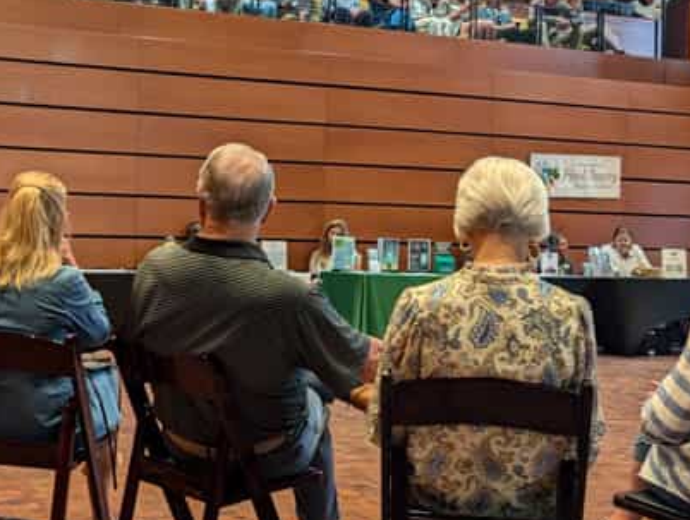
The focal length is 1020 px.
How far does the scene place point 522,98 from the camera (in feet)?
36.6

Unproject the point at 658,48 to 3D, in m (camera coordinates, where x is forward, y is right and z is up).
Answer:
(12.50, 3.61, 2.48)

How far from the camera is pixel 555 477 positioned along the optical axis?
2.28 metres

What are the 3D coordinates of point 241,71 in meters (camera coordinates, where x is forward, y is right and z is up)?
(9.54, -0.98, 1.79)

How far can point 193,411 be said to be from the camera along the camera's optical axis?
2586 millimetres

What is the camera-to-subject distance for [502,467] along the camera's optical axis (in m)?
2.25

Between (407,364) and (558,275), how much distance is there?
7810mm

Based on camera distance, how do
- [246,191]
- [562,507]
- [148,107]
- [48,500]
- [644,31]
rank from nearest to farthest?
[562,507] → [246,191] → [48,500] → [148,107] → [644,31]

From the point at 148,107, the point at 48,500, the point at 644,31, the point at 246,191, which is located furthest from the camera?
the point at 644,31

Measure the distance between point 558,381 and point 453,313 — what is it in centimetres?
26

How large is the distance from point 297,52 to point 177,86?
51.1 inches

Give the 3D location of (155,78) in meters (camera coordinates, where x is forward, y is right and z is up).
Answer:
(9.16, -1.74, 1.67)

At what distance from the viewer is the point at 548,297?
91.5 inches

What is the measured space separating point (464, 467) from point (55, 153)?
7.25 m

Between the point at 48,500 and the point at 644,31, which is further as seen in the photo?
the point at 644,31

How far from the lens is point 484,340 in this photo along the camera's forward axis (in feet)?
7.43

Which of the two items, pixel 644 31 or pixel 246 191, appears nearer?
pixel 246 191

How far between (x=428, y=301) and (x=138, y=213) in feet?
23.7

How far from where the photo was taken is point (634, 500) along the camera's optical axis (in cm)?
264

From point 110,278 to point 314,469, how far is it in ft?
16.8

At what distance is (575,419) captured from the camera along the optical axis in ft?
6.92

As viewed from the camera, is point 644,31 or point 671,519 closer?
point 671,519

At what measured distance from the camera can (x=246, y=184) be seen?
2.55m
